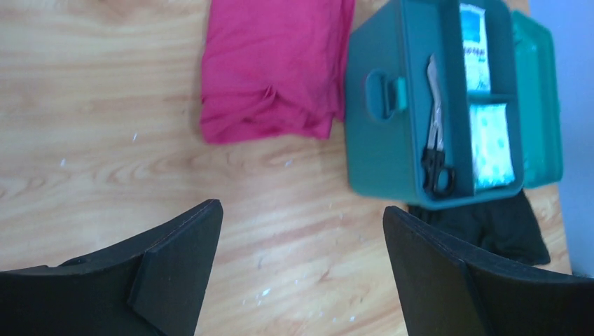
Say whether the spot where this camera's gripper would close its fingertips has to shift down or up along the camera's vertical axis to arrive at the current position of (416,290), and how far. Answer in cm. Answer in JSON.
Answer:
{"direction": "down", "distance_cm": 2.3}

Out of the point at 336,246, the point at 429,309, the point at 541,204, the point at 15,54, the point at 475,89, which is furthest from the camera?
the point at 541,204

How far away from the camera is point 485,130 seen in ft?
1.104

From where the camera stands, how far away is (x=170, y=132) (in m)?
0.312

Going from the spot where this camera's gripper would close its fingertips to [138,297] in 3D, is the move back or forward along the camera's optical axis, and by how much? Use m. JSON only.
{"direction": "back", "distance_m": 0.073}

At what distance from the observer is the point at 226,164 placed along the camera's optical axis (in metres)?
0.334

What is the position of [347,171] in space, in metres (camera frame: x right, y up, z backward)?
(0.059, -0.001, -0.391)

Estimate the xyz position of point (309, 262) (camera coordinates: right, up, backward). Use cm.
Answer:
(0.9, -11.1, -36.9)

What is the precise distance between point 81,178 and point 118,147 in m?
0.043

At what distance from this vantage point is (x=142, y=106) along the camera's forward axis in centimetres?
30.3

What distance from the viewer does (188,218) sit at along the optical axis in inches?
4.48

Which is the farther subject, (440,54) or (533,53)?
(533,53)

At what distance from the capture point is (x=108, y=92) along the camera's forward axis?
0.292 m

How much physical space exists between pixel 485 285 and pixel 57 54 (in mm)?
366

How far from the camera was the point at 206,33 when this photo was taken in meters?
0.328

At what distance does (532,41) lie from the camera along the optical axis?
43.6 centimetres

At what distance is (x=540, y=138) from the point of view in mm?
446

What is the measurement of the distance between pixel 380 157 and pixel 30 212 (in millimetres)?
332

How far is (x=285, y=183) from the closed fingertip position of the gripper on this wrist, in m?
0.211

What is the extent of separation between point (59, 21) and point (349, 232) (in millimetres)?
377

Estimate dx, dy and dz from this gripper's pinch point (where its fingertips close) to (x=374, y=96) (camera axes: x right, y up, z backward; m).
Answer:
(0.068, 0.088, -0.132)

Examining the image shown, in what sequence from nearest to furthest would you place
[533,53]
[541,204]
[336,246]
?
1. [336,246]
2. [533,53]
3. [541,204]

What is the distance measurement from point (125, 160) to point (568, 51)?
2.424 feet

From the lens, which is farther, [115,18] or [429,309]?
[115,18]

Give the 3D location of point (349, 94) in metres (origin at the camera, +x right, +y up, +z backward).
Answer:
(0.057, 0.092, -0.364)

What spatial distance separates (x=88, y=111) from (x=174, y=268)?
0.264 meters

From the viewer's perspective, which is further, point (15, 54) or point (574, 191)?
point (574, 191)
